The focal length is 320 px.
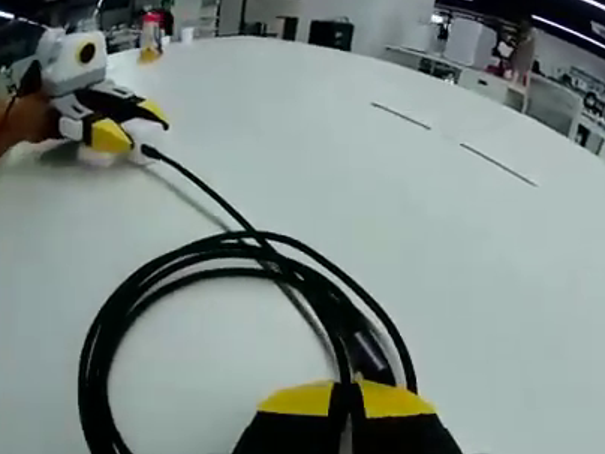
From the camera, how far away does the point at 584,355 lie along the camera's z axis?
0.431 feet

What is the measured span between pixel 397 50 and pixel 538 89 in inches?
61.35

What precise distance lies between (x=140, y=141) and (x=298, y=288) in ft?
0.926

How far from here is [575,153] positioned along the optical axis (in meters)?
0.552

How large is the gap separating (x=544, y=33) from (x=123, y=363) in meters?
6.934

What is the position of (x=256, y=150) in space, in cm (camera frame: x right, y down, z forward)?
(-4.7, -7.8, 31.4)

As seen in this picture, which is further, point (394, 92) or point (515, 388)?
point (394, 92)

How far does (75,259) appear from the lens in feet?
0.577

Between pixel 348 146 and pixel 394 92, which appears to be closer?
pixel 348 146

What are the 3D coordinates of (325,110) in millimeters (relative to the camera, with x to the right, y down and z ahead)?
(31, -175, 450)

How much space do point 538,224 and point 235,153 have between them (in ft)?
1.031

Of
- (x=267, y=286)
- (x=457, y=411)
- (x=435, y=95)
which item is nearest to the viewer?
(x=457, y=411)

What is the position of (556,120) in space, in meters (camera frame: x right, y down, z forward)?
(1.491, -0.684, 1.374)

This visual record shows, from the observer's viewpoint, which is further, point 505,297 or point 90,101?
point 90,101

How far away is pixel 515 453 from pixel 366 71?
3.038ft

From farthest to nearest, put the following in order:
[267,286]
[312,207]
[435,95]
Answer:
[435,95] > [312,207] > [267,286]

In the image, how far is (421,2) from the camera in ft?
8.824

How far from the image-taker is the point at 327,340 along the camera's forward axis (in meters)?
0.148

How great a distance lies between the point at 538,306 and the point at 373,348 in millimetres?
133

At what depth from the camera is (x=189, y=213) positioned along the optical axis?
223 mm

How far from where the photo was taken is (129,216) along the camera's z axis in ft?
0.708

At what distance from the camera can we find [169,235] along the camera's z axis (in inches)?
7.94

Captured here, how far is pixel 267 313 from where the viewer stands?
0.158m
